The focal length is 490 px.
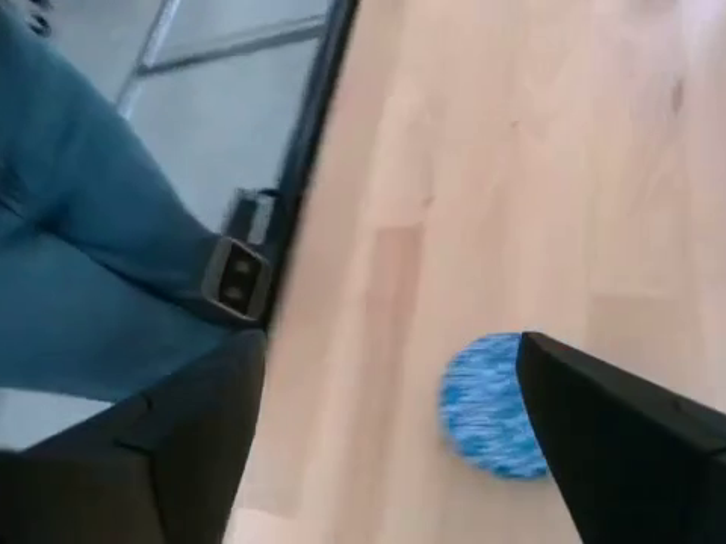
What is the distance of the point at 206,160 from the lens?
161.8 centimetres

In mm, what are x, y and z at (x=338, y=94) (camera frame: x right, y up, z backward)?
(-20, 142, -389)

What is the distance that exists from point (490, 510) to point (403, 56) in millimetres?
315

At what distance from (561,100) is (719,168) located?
9.5cm

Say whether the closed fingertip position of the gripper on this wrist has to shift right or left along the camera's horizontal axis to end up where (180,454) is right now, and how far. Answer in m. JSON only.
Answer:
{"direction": "left", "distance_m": 0.032}

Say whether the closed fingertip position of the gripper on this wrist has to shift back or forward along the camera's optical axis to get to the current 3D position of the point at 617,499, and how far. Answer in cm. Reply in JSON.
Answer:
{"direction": "back", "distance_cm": 3.5}

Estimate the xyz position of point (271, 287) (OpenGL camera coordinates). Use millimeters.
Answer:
(-62, -11, -330)

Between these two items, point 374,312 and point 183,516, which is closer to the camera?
point 183,516

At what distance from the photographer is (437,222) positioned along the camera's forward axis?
30.5cm

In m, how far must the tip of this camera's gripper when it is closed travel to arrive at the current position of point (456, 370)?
0.121

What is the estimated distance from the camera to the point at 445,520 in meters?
0.236

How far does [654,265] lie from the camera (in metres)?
0.246

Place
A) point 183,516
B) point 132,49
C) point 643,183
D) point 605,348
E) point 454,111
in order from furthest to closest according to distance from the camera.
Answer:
1. point 132,49
2. point 454,111
3. point 643,183
4. point 605,348
5. point 183,516

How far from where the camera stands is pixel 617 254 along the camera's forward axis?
0.835 feet

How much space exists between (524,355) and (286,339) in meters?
0.228

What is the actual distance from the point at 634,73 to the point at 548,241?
0.389 feet

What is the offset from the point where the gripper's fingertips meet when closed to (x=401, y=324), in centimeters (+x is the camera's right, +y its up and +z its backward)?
(1.5, -1.3, -17.8)

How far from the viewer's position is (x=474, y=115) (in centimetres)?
32.7

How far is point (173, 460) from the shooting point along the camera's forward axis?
0.208 ft

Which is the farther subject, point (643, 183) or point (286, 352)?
point (286, 352)

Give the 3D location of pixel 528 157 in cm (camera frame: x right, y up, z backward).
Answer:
(10.0, 6.9, -29.8)

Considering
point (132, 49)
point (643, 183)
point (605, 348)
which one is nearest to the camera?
point (605, 348)

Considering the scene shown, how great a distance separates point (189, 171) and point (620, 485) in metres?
1.718

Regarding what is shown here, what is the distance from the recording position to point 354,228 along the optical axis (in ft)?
1.078

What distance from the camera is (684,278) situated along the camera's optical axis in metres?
0.238

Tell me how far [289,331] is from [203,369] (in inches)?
9.30
